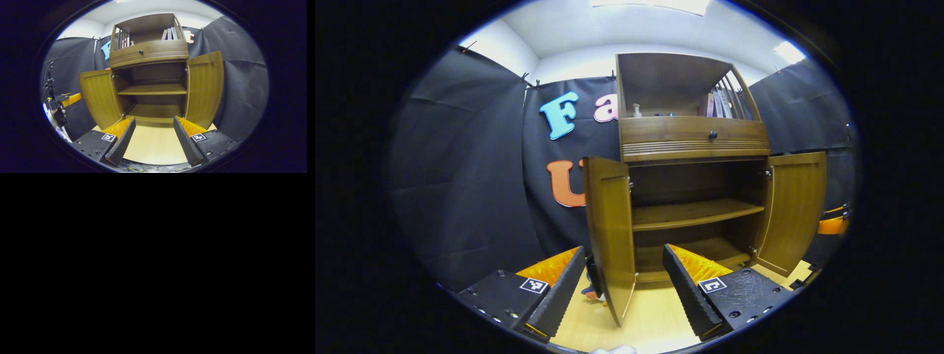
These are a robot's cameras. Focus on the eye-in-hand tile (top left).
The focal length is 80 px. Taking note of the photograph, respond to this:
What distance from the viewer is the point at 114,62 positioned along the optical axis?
0.468 meters

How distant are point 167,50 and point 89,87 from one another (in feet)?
1.753

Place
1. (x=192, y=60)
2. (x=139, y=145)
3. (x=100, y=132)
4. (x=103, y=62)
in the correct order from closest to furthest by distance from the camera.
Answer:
(x=100, y=132) → (x=192, y=60) → (x=139, y=145) → (x=103, y=62)

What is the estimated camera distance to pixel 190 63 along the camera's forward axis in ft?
1.176

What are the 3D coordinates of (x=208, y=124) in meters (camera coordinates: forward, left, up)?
(0.202, -0.202, -0.152)

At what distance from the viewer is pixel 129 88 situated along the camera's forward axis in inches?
26.50

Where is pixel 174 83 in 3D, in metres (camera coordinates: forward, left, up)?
(0.679, -0.188, 0.051)

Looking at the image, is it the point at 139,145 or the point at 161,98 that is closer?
the point at 139,145

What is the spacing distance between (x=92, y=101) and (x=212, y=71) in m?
0.614

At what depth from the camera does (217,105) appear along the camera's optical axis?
0.544 ft

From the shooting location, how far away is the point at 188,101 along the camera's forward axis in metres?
0.459

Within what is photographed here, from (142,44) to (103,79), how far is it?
1.203ft

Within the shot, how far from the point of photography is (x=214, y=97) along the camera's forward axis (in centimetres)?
18.1

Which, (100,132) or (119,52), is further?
(119,52)

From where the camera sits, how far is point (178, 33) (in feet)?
1.460

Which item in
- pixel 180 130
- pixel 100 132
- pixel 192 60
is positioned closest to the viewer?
pixel 100 132

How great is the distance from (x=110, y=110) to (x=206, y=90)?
61.7 cm

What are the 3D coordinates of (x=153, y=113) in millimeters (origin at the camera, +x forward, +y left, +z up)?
(688, 5, -266)

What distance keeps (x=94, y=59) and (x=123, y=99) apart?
2.897ft

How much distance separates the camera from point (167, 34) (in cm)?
57.0

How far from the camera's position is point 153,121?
56.7cm

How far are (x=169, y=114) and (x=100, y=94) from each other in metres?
0.588

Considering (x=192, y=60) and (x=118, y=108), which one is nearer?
(x=192, y=60)
